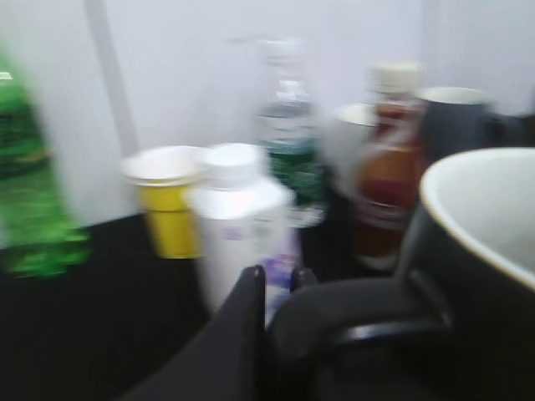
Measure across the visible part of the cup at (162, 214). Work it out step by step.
Actual size: about 9.9 cm
Edge pixels: (162, 147), (162, 256)
Apparent size = 256 - 147 = 109 px
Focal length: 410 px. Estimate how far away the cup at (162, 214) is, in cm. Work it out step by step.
Distance = focal length * actual size / apparent size = 410 * 9.9 / 109 = 37.2 cm
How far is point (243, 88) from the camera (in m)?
0.442
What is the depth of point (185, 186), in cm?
32.5
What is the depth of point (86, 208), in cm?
41.2
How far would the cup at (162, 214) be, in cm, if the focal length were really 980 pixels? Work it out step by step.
Distance = focal length * actual size / apparent size = 980 * 9.9 / 109 = 89.0 cm
